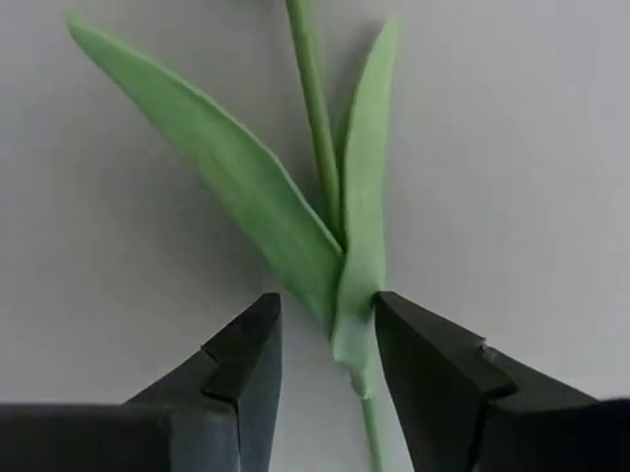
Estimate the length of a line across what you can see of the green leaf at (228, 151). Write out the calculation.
True span ≈ 1.4 cm
Edge pixels: (201, 175), (250, 133)
Span in pixels = sqrt((250 - 201)^2 + (175 - 133)^2) = 65 px
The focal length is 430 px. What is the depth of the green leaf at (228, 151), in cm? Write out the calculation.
Depth = focal length * true span / span in pixels = 430 * 1.4 / 65 = 9.3 cm
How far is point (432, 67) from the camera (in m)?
0.095
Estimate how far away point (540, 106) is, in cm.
10.3
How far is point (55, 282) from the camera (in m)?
0.099
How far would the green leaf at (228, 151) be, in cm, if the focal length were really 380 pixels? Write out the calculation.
Depth = focal length * true span / span in pixels = 380 * 1.4 / 65 = 8.2 cm
